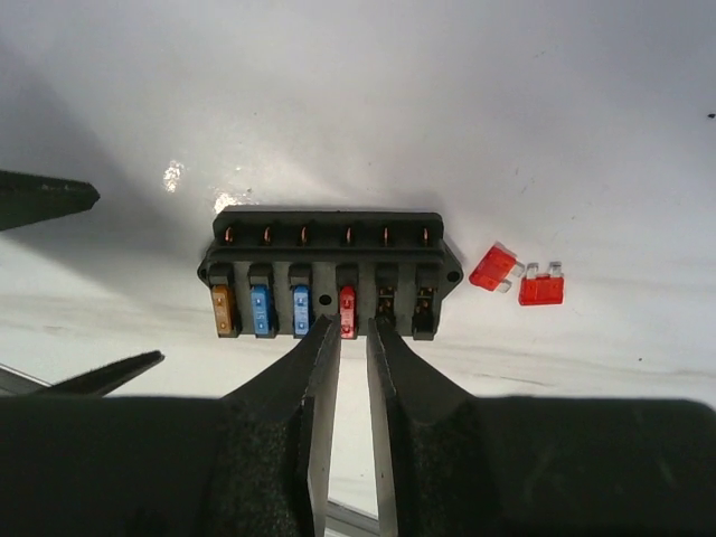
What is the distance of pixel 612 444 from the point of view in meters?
0.031

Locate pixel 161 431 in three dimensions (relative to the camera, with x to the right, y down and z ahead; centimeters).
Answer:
(-1.4, 1.2, 3.2)

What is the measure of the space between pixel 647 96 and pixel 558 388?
14.3 centimetres

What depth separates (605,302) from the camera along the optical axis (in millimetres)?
202

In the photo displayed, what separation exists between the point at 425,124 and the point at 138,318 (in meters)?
0.165

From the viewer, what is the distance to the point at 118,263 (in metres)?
0.201

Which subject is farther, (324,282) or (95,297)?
(95,297)

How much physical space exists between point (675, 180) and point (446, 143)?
0.093m

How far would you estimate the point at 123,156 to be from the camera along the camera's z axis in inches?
6.91

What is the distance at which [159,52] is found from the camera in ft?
0.511

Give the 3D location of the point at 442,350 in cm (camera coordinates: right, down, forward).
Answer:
(4.0, 3.9, 21.9)

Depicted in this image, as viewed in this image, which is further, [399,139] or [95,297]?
[95,297]

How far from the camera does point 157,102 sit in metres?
0.165

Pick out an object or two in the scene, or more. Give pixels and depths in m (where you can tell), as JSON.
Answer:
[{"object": "fuse box", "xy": [330, 252], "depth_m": 0.168}, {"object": "red fuse", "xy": [347, 311]}]

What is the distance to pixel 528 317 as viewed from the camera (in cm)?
20.7

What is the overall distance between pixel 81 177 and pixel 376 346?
0.492 feet

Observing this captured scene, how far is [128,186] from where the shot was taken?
0.182m

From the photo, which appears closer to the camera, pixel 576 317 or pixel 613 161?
pixel 613 161
